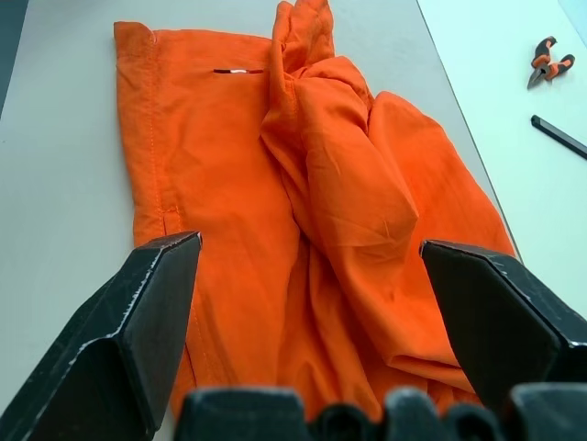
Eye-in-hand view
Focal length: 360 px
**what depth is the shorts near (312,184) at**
8 in

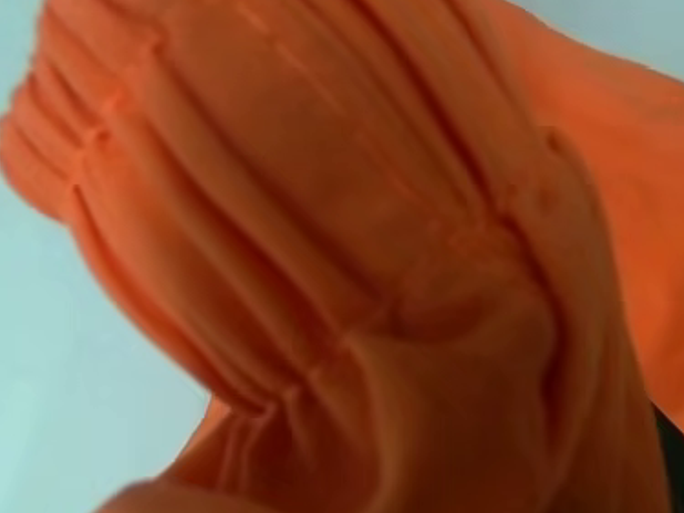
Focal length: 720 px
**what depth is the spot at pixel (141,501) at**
3 in

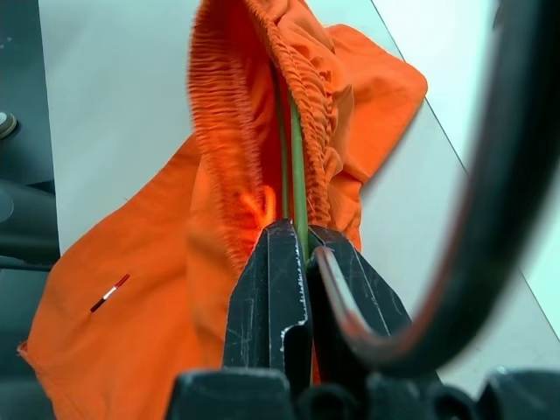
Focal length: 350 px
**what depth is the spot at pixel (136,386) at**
9 in

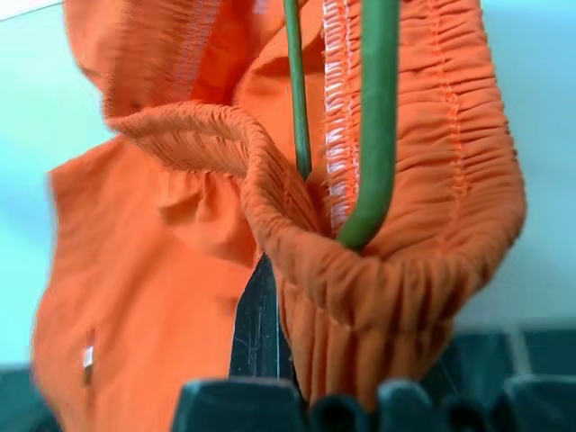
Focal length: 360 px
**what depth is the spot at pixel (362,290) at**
3 in

